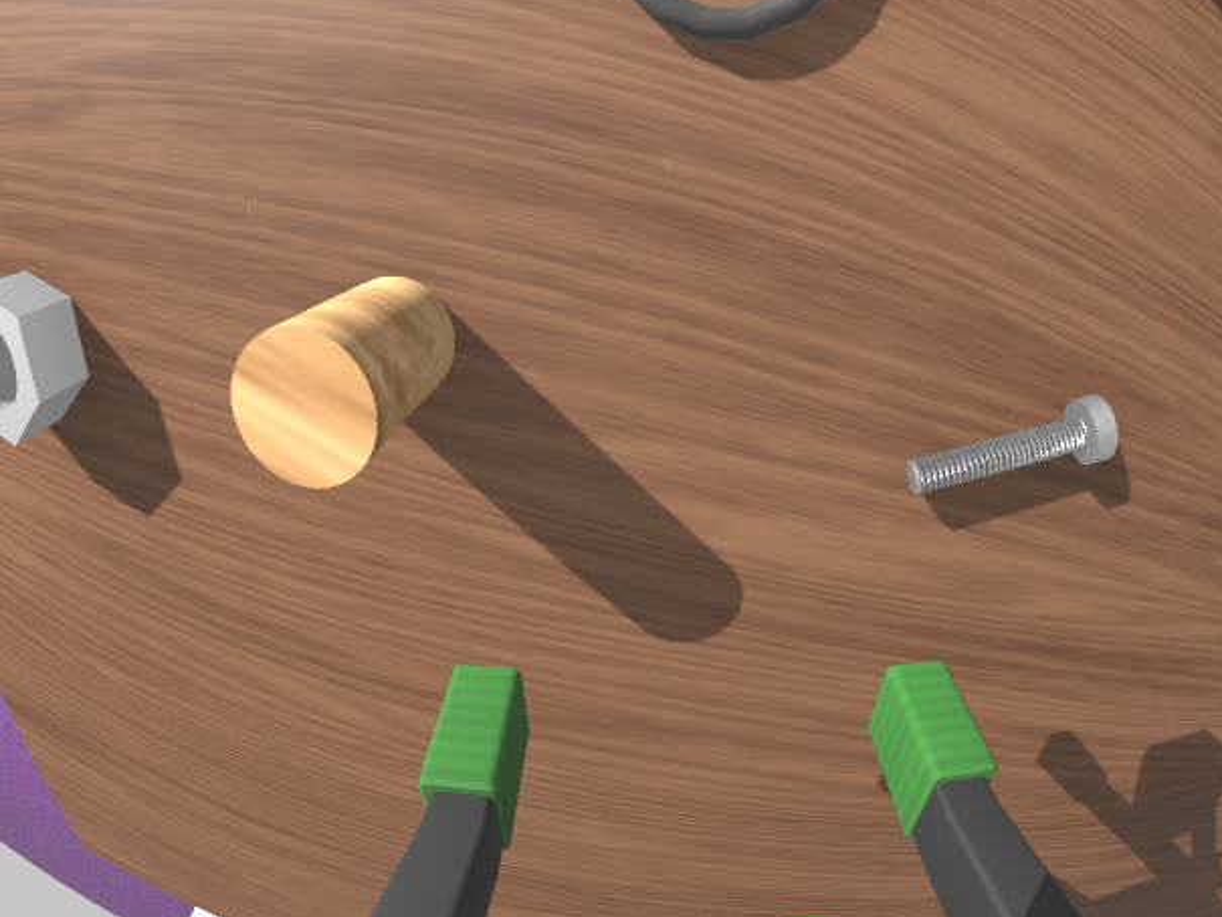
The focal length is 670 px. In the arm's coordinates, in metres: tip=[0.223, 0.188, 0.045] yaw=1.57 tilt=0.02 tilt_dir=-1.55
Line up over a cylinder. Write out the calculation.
Cylinder: at (340, 378)
Going straight down, the gripper lands at: (689, 493)
Offset right in the image ≈ -0.055 m
Offset up in the image ≈ 0.039 m
Image right, in the arm's axes = (cos(yaw), sin(yaw)) = (cos(1.57), sin(1.57)) = (0.001, 1.000)
Image up, in the arm's axes = (-sin(yaw), cos(yaw)) = (-1.000, 0.001)
Move = offset right · image right + offset up · image up = -0.055 · (0.001, 1.000) + 0.039 · (-1.000, 0.001) = (-0.039, -0.055) m
Target = tip + move = (0.223, 0.188) + (-0.039, -0.055) = (0.184, 0.133) m
Distance to move = √((-0.039)² + (-0.055)²) = 0.067 m
Lined up before moving (within 0.02 m)? 0.067 ≥ 0.02, so no
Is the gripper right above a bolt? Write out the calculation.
Bolt: at (1021, 449)
Going straight down, the gripper lands at: (689, 493)
Offset right in the image ≈ 0.071 m
Offset up in the image ≈ 0.017 m
Image right, in the arm's axes = (cos(yaw), sin(yaw)) = (cos(1.57), sin(1.57)) = (0.001, 1.000)
Image up, in the arm's axes = (-sin(yaw), cos(yaw)) = (-1.000, 0.001)
Move = offset right · image right + offset up · image up = 0.071 · (0.001, 1.000) + 0.017 · (-1.000, 0.001) = (-0.017, 0.071) m
Target = tip + move = (0.223, 0.188) + (-0.017, 0.071) = (0.206, 0.259) m
Distance to move = √((-0.017)² + 0.071²) = 0.073 m
Lined up (within 0.02 m)? 0.073 ≥ 0.02, so no
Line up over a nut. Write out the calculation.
Nut: at (37, 356)
Going straight down, the gripper lands at: (689, 493)
Offset right in the image ≈ -0.162 m
Offset up in the image ≈ 0.038 m
Image right, in the arm's axes = (cos(yaw), sin(yaw)) = (cos(1.57), sin(1.57)) = (0.001, 1.000)
Image up, in the arm's axes = (-sin(yaw), cos(yaw)) = (-1.000, 0.001)
Move = offset right · image right + offset up · image up = -0.162 · (0.001, 1.000) + 0.038 · (-1.000, 0.001) = (-0.038, -0.162) m
Target = tip + move = (0.223, 0.188) + (-0.038, -0.162) = (0.185, 0.026) m
Distance to move = √((-0.038)² + (-0.162)²) = 0.166 m
Lined up before moving (within 0.02 m)? 0.166 ≥ 0.02, so no
